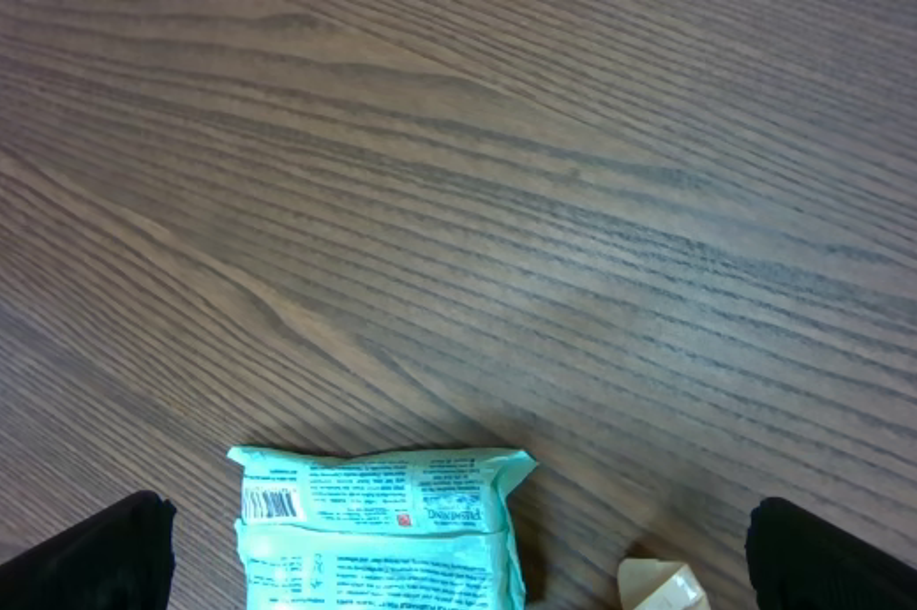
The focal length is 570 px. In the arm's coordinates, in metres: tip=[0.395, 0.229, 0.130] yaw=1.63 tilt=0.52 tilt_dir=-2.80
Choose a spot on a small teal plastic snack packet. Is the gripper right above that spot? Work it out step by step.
Small teal plastic snack packet: pixel (376, 535)
Going straight down, the gripper lands at: (530, 424)
Gap right in the picture ≈ -0.055 m
Gap up in the picture ≈ -0.040 m
Picture right, in the arm's axes = (cos(yaw), sin(yaw)) = (cos(1.63), sin(1.63)) = (-0.059, 0.998)
Picture up, in the arm's axes = (-sin(yaw), cos(yaw)) = (-0.998, -0.059)
Move = gap right · picture right + gap up · picture up = -0.055 · (-0.059, 0.998) + (-0.040) · (-0.998, -0.059) = (0.043, -0.053) m
Target = tip + move = (0.395, 0.229) + (0.043, -0.053) = (0.438, 0.176) m
Length of the move = √(0.043² + (-0.053)²) = 0.068 m
Lined up (within 0.02 m)? 0.068 ≥ 0.02, so no
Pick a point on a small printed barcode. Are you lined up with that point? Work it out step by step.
Small printed barcode: pixel (270, 503)
Going straight down, the gripper lands at: (530, 424)
Gap right in the picture ≈ -0.102 m
Gap up in the picture ≈ -0.032 m
Picture right, in the arm's axes = (cos(yaw), sin(yaw)) = (cos(1.63), sin(1.63)) = (-0.059, 0.998)
Picture up, in the arm's axes = (-sin(yaw), cos(yaw)) = (-0.998, -0.059)
Move = gap right · picture right + gap up · picture up = -0.102 · (-0.059, 0.998) + (-0.032) · (-0.998, -0.059) = (0.038, -0.100) m
Target = tip + move = (0.395, 0.229) + (0.038, -0.100) = (0.433, 0.129) m
Length of the move = √(0.038² + (-0.100)²) = 0.107 m
Lined up (within 0.02 m)? 0.107 ≥ 0.02, so no
